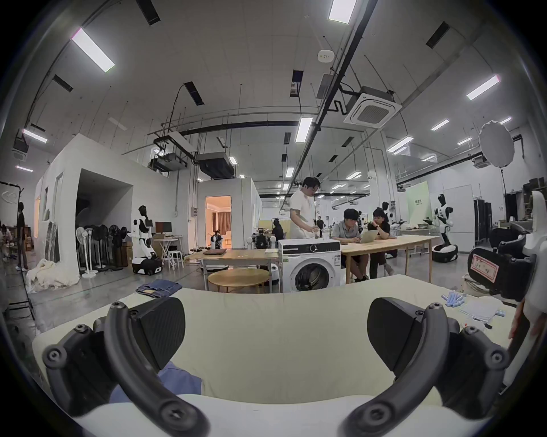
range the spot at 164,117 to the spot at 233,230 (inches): 216.5
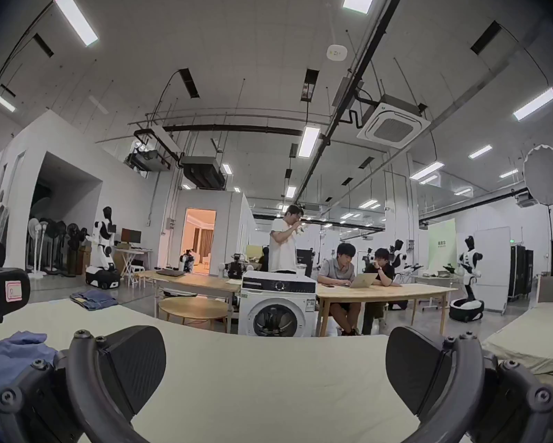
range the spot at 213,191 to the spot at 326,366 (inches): 264.8
